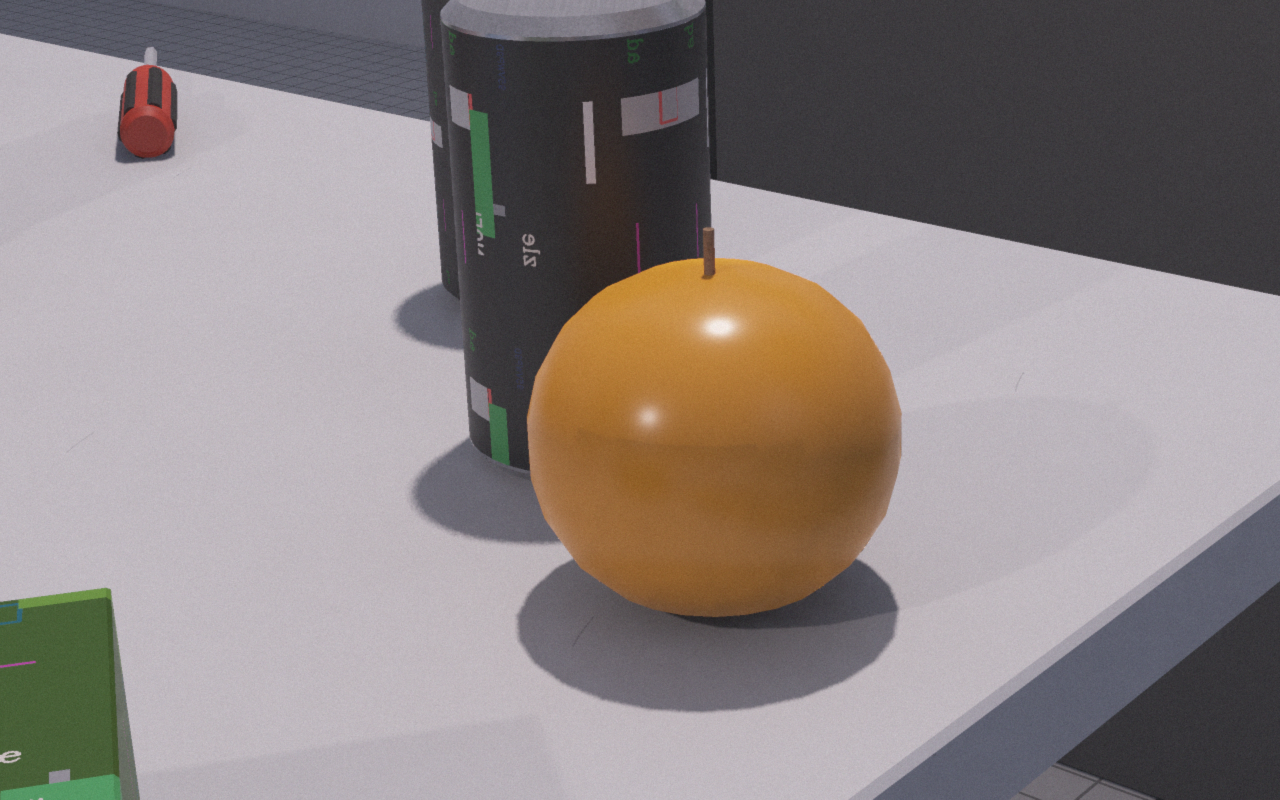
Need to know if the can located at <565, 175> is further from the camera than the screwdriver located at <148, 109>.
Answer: no
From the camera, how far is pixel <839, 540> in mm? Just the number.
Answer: 488
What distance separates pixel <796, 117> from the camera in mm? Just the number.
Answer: 2032
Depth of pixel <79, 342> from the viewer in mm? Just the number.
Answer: 696
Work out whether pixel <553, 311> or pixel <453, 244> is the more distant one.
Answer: pixel <453, 244>
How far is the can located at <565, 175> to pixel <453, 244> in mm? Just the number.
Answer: 155
